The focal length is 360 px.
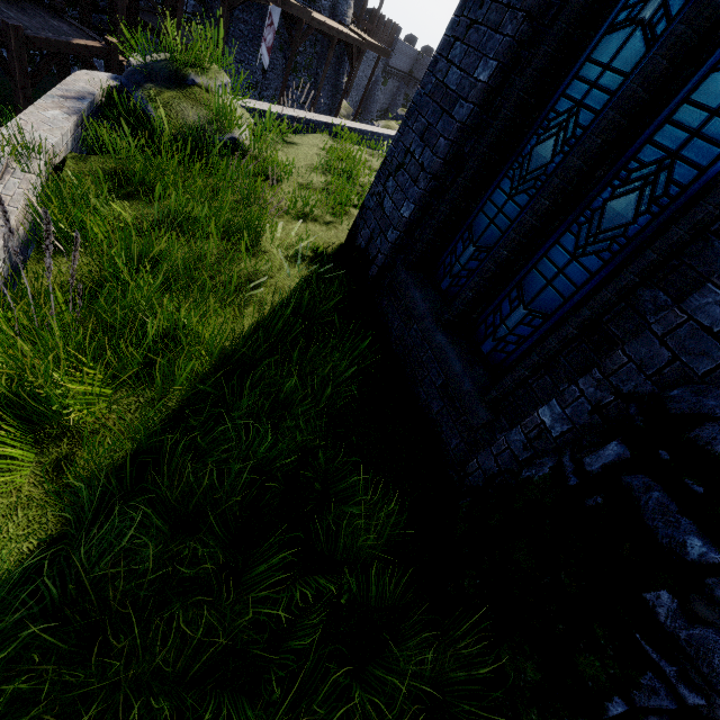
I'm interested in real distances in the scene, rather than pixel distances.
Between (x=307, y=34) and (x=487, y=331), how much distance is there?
962 inches

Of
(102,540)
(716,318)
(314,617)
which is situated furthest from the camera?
(314,617)

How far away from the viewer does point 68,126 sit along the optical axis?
514 centimetres

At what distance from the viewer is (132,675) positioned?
1.84 meters

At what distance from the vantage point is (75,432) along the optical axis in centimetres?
269

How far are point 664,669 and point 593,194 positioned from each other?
3.07 metres

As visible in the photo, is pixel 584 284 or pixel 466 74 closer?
pixel 584 284

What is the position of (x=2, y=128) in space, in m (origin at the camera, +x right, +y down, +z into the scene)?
(-4.45, -2.88, 4.49)

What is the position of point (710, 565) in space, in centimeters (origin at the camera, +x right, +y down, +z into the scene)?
(166, 97, 171)

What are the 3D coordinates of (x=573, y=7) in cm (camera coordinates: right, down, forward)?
(172, -284, 290)

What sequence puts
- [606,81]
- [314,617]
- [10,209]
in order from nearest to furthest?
[314,617]
[606,81]
[10,209]

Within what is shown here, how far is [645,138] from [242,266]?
4.15 metres

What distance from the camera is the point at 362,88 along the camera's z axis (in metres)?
41.7

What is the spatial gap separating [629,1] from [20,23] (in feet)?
49.3

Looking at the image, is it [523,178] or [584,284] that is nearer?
[584,284]

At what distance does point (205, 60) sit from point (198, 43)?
101cm

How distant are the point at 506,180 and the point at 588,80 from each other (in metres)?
0.91

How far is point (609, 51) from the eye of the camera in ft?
9.33

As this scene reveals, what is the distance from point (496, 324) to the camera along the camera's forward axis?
3.57 meters

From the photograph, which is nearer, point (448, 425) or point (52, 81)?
point (448, 425)

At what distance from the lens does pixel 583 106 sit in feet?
9.80

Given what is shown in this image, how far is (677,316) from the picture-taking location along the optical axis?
210 centimetres

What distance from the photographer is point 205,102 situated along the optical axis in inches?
254
